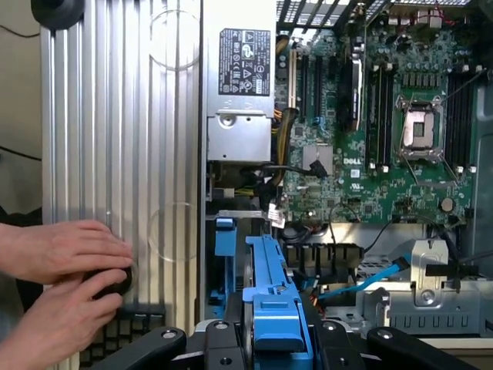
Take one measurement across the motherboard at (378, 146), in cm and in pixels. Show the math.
Actual span ≈ 30.4 cm
Opposite edges: (377, 223), (380, 18)
Apparent span = √((380 − 377)² + (223 − 18)²) = 205 px
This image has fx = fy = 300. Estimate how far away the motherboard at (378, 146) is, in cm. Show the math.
Depth = focal length × actual span / apparent span = 300 × 30.4 / 205 = 44.5 cm
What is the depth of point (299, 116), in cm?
44.9
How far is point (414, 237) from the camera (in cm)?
48.3
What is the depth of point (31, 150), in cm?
131.6
